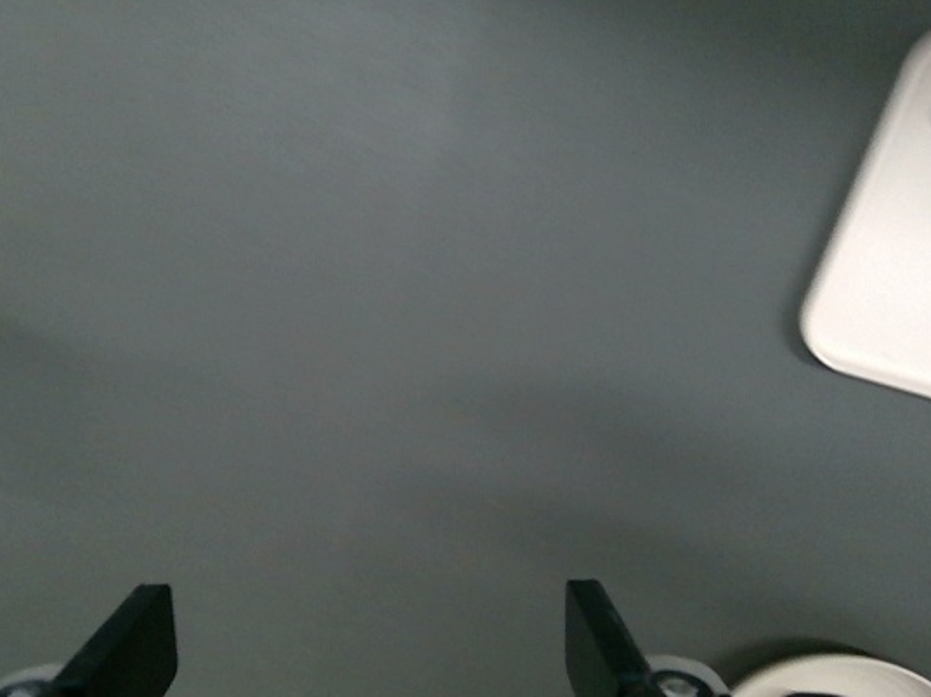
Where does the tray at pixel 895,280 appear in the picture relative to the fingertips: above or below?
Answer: Above.
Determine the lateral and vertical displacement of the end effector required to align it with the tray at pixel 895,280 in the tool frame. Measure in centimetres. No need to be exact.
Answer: Right: 33 centimetres; up: 10 centimetres.
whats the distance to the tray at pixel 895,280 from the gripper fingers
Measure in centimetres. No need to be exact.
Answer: Approximately 44 centimetres.
